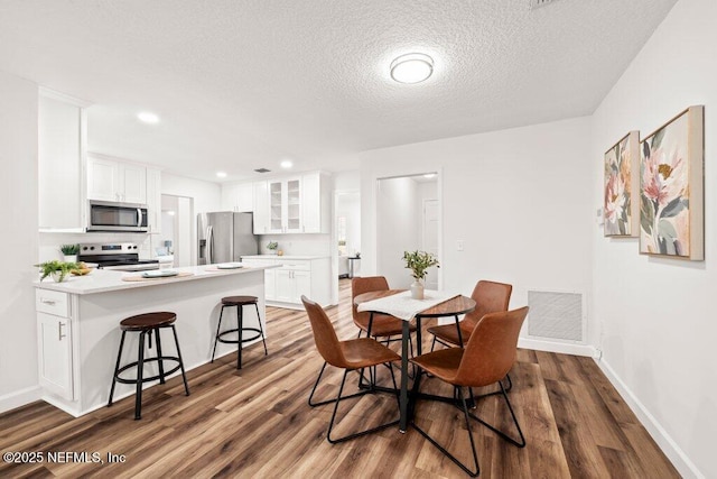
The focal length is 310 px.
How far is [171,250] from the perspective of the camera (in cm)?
783

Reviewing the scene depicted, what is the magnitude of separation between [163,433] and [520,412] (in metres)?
2.42

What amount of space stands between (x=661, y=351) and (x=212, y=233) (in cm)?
631

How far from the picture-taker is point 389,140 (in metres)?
4.04

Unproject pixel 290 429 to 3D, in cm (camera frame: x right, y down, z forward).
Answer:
(-45, 125, 204)

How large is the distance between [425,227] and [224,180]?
4.57 meters

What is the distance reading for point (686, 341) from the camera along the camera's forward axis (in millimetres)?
1610

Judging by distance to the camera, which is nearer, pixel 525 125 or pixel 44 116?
pixel 44 116

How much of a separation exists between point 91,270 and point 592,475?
4.12 meters

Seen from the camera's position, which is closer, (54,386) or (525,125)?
(54,386)

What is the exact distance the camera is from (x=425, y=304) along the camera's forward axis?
7.39ft

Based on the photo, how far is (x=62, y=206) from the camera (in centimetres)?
273

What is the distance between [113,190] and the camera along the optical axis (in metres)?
4.70

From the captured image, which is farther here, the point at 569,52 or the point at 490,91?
the point at 490,91

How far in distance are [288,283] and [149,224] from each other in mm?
2502

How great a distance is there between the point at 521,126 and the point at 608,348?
7.90ft

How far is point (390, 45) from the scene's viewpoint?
6.62ft

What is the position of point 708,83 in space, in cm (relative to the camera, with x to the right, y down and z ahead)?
(163, -73, 144)

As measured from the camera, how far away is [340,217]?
1044 cm

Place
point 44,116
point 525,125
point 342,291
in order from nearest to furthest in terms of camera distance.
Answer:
point 44,116 → point 525,125 → point 342,291

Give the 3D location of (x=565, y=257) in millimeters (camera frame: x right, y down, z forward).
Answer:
(2248, 195, 3365)

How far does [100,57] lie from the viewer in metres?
2.15

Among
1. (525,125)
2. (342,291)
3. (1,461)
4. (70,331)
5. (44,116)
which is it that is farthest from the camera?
(342,291)
